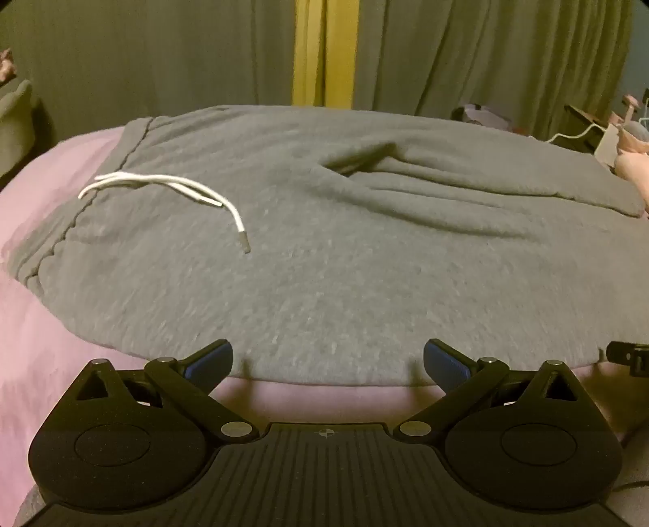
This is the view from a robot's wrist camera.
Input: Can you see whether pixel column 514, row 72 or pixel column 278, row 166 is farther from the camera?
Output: pixel column 514, row 72
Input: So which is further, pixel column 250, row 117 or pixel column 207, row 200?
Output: pixel column 250, row 117
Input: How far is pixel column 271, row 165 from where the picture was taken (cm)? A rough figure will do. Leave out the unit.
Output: 29
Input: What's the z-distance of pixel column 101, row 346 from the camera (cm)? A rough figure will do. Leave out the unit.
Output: 18
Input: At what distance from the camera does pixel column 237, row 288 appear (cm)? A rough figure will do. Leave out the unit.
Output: 21
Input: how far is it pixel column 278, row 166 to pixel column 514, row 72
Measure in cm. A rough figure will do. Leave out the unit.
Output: 137
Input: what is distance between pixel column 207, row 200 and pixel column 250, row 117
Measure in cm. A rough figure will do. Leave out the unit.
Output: 21
